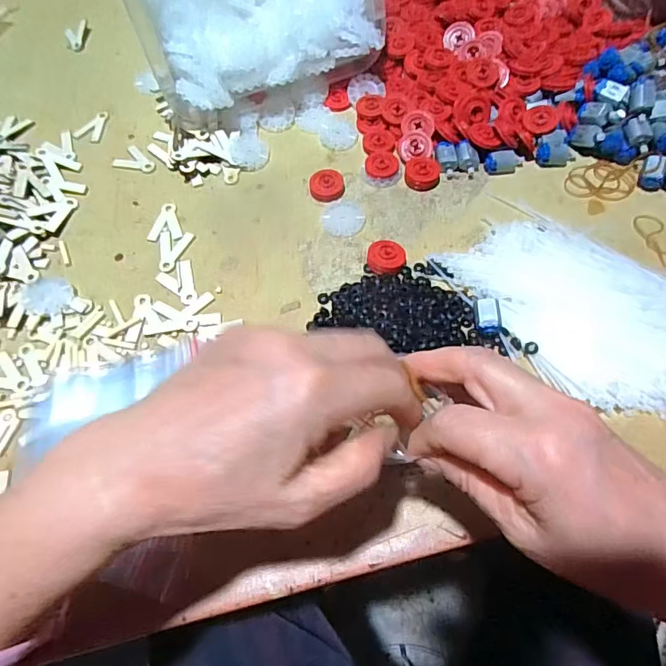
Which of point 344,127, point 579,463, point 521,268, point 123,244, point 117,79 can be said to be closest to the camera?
point 579,463

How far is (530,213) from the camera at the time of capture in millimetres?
433

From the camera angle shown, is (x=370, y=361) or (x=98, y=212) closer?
(x=370, y=361)

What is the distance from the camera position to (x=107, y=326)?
0.401 metres

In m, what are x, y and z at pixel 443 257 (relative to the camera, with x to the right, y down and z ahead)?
(0.094, -0.065, 0.410)

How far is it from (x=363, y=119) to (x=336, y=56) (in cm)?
6.4

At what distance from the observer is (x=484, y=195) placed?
44.9 centimetres

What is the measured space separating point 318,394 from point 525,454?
0.273ft

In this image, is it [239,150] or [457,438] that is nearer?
[457,438]

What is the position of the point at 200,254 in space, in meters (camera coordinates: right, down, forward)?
(-0.120, -0.071, 0.433)

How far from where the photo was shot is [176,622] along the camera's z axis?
30.2 cm

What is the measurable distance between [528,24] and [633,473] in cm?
53.2

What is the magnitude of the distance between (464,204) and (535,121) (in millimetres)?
113

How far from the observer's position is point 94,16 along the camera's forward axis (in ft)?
1.933

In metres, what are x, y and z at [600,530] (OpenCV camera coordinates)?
(0.098, 0.072, 0.175)

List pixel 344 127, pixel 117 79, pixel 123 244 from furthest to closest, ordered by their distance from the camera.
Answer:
pixel 117 79 > pixel 344 127 > pixel 123 244

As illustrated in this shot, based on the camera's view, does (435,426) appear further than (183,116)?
No

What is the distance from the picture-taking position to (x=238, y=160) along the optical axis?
0.472m

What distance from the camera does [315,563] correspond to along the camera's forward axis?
0.312 metres

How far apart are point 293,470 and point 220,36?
430 mm

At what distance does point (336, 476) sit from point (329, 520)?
14.9cm

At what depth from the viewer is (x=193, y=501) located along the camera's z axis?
17.6 cm

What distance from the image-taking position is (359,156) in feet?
1.568
